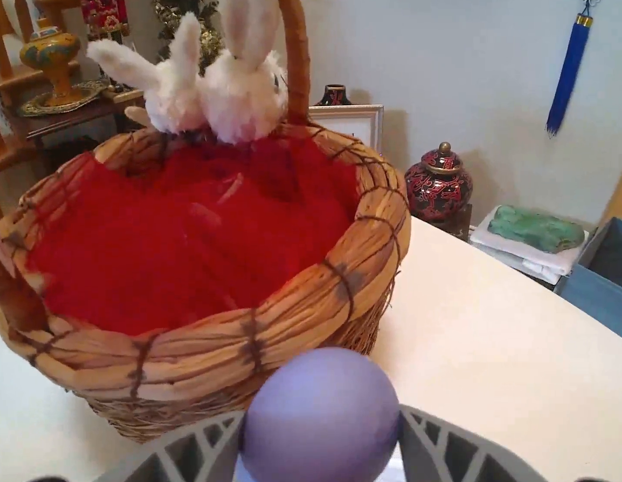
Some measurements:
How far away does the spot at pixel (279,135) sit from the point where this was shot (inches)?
11.4in
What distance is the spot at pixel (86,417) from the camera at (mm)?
252mm
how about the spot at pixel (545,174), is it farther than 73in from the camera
No
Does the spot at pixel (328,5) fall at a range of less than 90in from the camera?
Yes
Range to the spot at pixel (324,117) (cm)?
136.7cm
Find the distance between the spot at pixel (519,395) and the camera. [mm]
259mm
